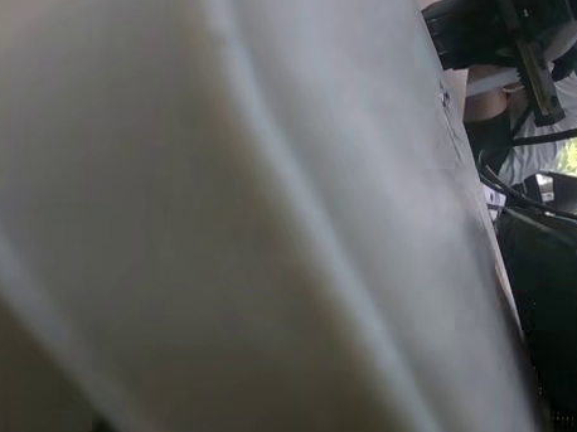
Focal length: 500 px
- Could you estimate how far the white box at (246,214) is from the camera?
A: 9.6 centimeters
B: 6.7 centimeters
- B
- the depth at the point at (304,262)?
A: 35.1 centimeters
B: 20.0 centimeters
C: 11.4 centimeters
D: 6.5 centimeters
- D
- Need depth of the point at (347,234) from the camera.
A: 12.7 centimeters
B: 7.0 centimeters
- B
- how far away is the white box at (246,214) from the point at (527,56)
A: 15.3 centimeters
B: 53.4 centimeters
C: 35.3 centimeters
D: 23.3 centimeters
- D
- Can you tell how far the point at (432,19) is from the camera?
A: 104.3 centimeters
B: 26.1 centimeters
C: 52.2 centimeters
D: 208.5 centimeters
- B
